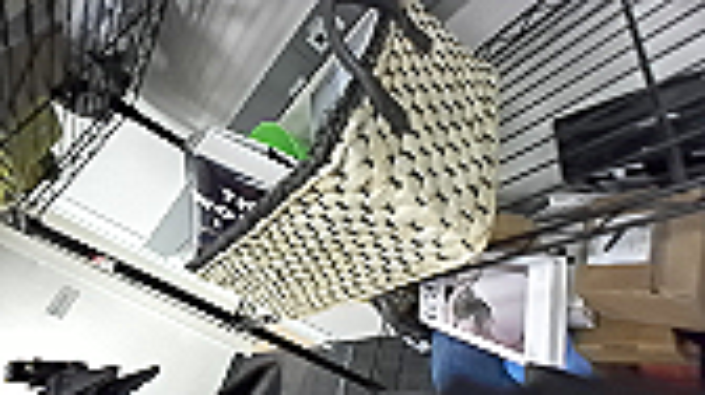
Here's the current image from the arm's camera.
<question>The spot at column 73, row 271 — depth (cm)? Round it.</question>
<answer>Approximately 253 cm</answer>
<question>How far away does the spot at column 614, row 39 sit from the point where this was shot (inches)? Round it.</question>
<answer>Approximately 21 in</answer>
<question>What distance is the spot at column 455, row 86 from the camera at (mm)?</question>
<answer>Approximately 380 mm</answer>
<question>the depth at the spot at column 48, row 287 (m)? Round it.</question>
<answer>Approximately 2.45 m</answer>
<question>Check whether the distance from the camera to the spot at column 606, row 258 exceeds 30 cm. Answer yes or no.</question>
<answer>Yes</answer>
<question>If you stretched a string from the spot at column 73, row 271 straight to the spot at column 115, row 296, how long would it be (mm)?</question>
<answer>Approximately 321 mm</answer>
